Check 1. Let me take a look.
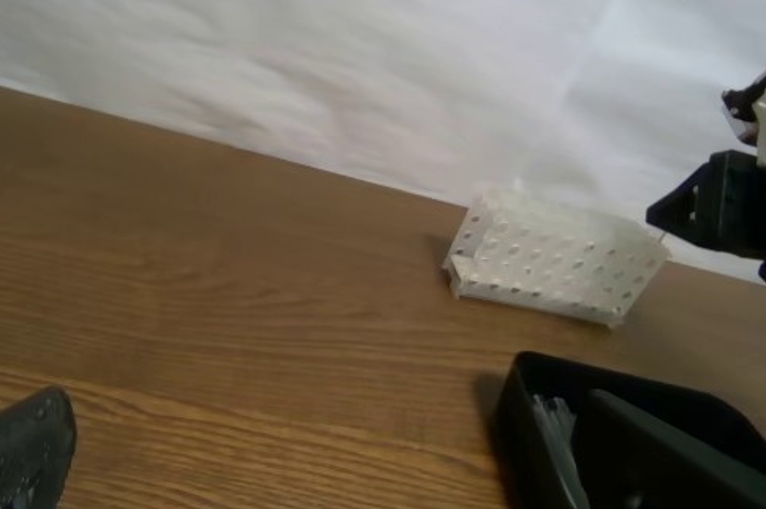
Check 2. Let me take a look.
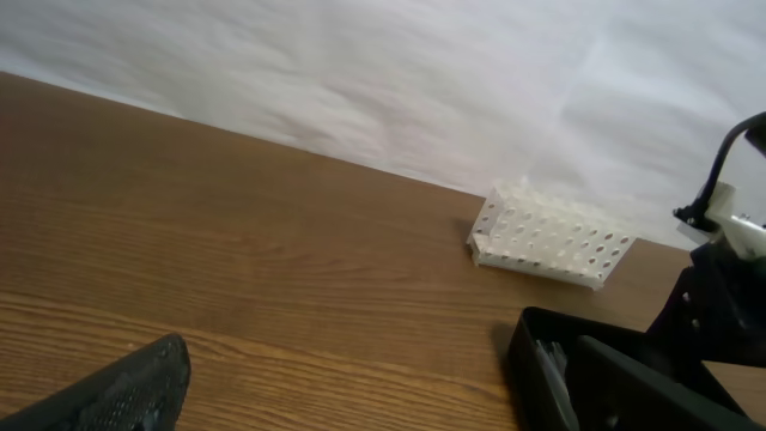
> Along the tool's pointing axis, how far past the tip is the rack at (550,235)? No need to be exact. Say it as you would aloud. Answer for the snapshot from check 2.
fourteen inches
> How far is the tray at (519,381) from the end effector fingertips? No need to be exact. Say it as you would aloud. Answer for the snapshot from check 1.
eleven inches
